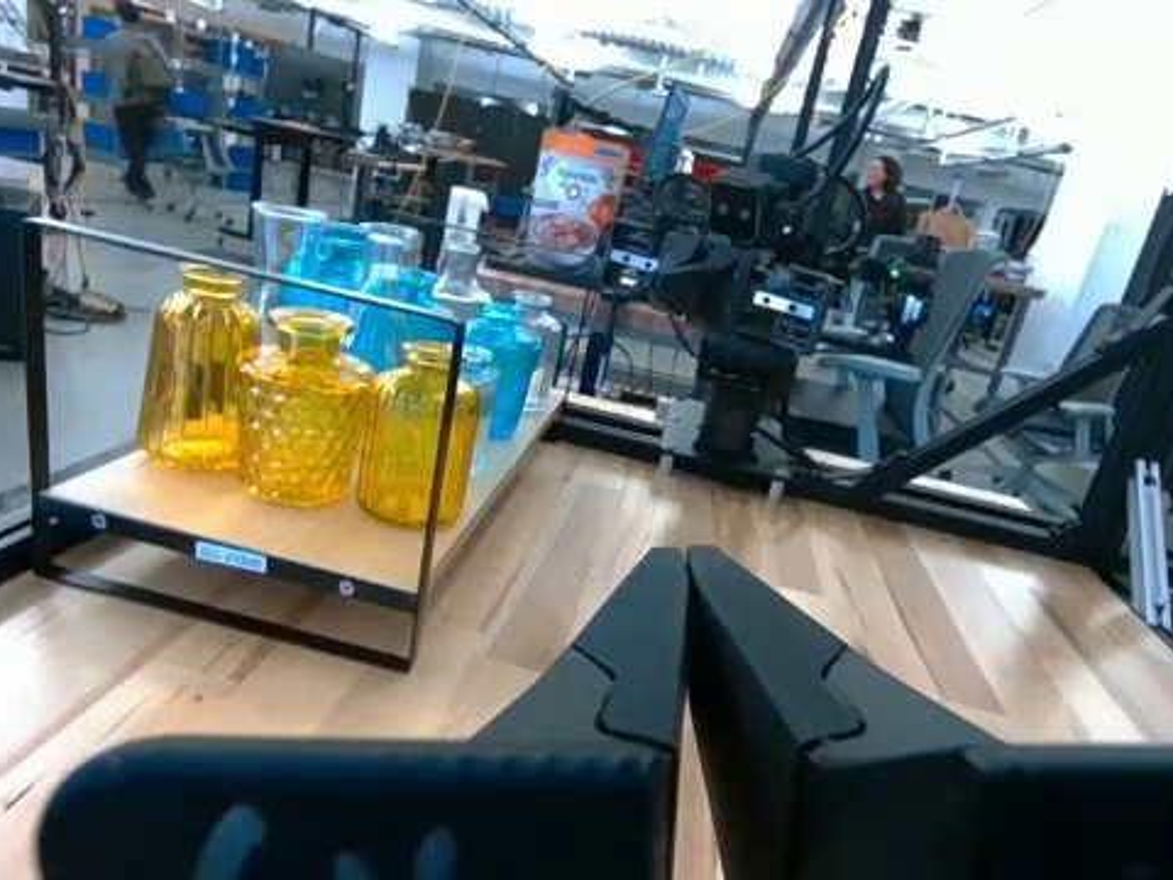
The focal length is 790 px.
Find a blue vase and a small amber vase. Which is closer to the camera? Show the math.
Blue vase: at (497, 331), depth: about 59.2 cm
Small amber vase: at (204, 326), depth: about 43.2 cm
Depths: 43.2 < 59.2
Answer: small amber vase
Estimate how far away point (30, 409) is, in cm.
37.5
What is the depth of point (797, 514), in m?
0.728
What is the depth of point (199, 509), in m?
0.409
